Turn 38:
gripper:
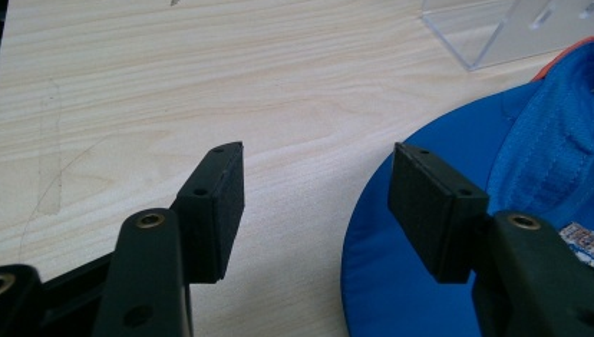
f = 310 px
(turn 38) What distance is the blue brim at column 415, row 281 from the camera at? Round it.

Its depth is about 11 centimeters.

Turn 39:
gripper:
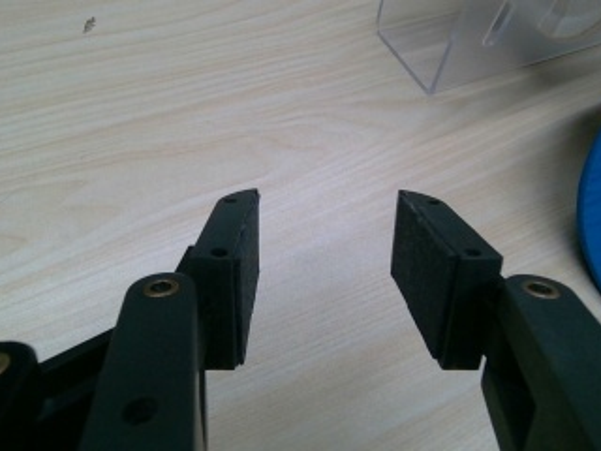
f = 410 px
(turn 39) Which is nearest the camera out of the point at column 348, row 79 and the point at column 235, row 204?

The point at column 235, row 204 is closer to the camera.

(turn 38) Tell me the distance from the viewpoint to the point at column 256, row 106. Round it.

About 18 centimeters.

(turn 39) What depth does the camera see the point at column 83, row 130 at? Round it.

21 centimeters, roughly.

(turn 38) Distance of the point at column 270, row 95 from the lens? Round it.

Roughly 18 centimeters.

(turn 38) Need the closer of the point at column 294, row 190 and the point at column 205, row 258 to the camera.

That's the point at column 205, row 258.

